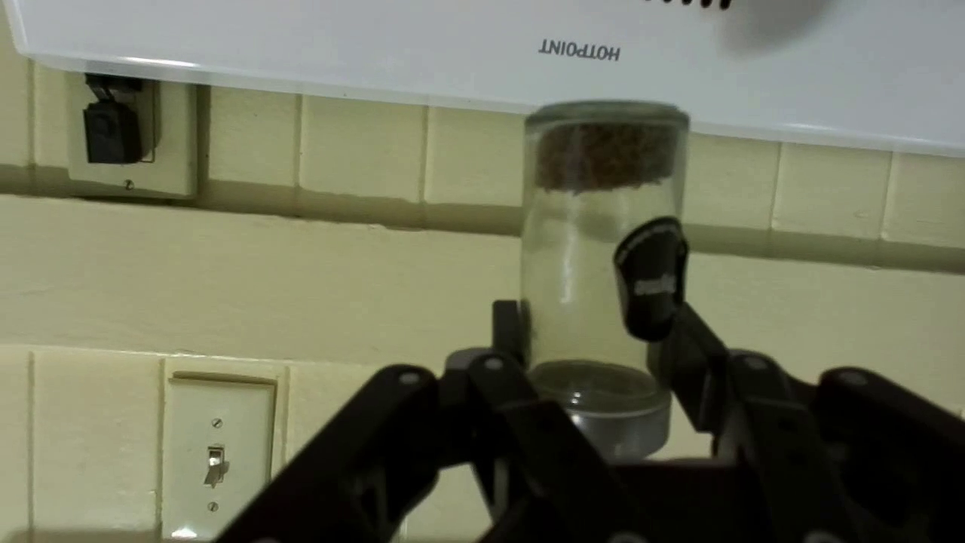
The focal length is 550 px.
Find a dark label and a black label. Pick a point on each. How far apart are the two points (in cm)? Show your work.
Dark label: at (561, 47), depth ≈ 31.1 cm
Black label: at (651, 250), depth ≈ 14.5 cm
Offset in the image plane ≈ 12.1 cm
Depth offset = 31.1 - 14.5 = 16.6 cm
Distance = sqrt(offset in the image plane^2 + depth offset^2) = sqrt(12.1^2 + 16.6^2) = 20.5 cm
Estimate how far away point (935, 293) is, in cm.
38.9
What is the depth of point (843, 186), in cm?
39.3
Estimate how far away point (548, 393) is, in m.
0.153
